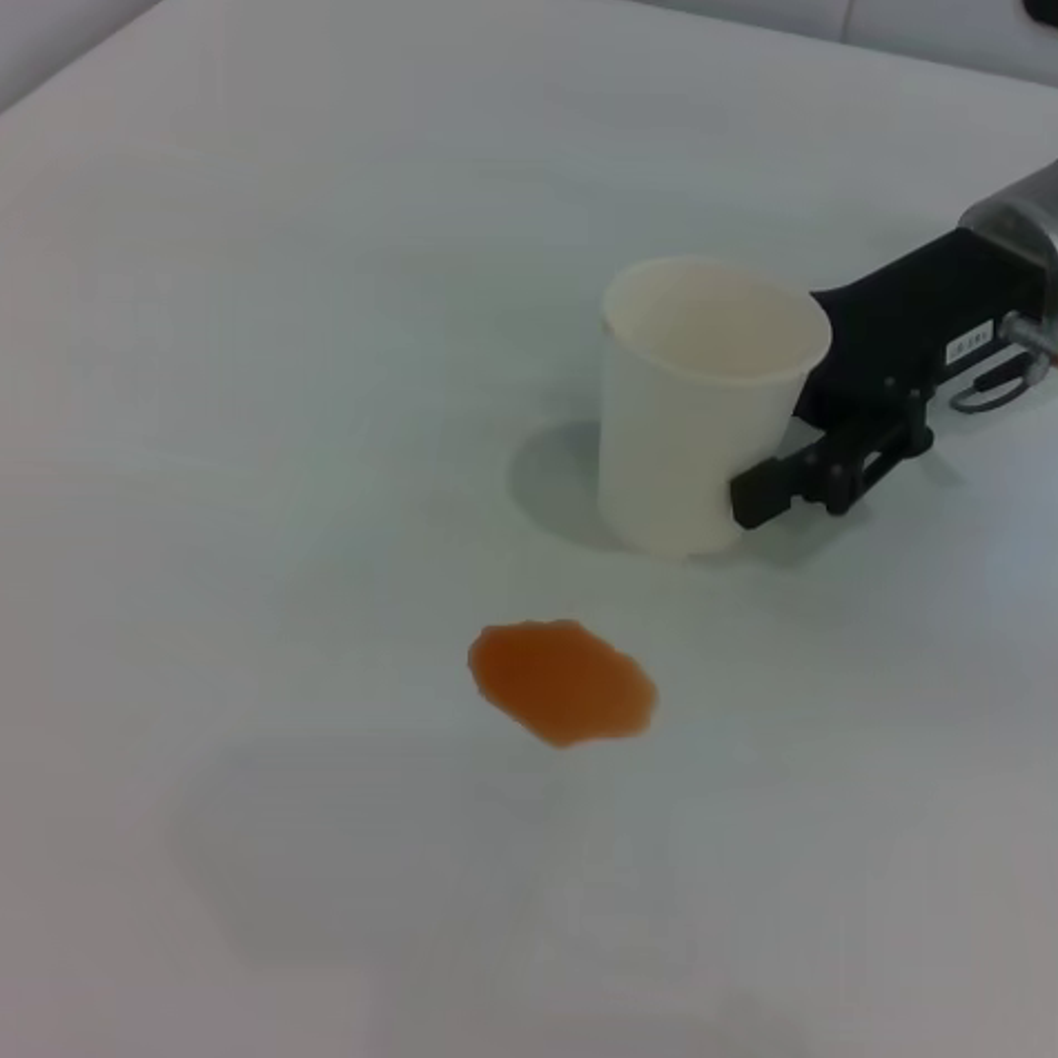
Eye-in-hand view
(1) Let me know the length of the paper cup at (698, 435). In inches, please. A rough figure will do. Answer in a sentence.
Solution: In the real world, the longest dimension of the paper cup at (698, 435) is about 4 inches.
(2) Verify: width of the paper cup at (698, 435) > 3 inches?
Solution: Nope
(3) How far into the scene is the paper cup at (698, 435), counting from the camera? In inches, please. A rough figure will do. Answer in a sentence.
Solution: From the lens, the paper cup at (698, 435) is about 16 inches away.
